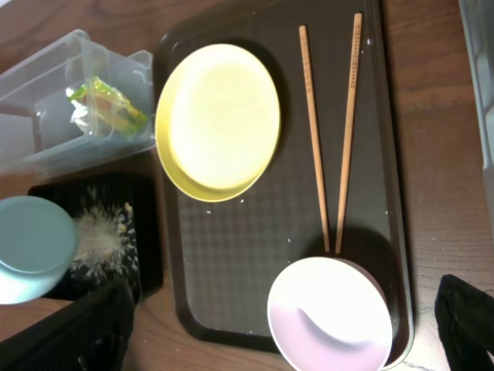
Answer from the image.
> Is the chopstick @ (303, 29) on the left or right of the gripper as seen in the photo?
Right.
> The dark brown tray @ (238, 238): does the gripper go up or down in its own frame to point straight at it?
Down.
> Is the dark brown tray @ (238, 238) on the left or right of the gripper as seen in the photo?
Left.
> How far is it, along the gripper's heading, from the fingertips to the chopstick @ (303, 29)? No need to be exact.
32 centimetres.
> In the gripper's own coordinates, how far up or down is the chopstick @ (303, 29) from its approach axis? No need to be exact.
Up: 7 centimetres.
